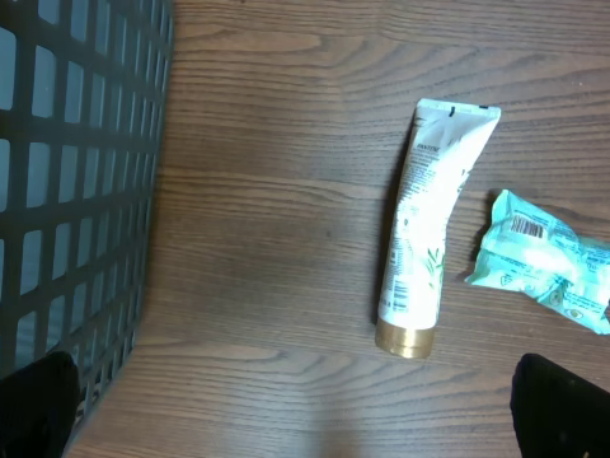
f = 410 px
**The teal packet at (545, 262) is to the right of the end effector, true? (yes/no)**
Yes.

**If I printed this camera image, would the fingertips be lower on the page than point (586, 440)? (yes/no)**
No.

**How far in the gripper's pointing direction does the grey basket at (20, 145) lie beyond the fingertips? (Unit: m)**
Approx. 0.079 meters.

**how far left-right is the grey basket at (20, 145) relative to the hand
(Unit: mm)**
99 millimeters left.

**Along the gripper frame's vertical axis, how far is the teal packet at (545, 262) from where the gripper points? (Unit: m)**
0.092 meters down.

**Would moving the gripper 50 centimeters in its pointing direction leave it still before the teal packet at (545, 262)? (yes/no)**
No.

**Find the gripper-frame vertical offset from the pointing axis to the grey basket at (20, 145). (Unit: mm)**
33 millimeters up.

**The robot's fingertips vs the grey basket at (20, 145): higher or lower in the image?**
Lower.

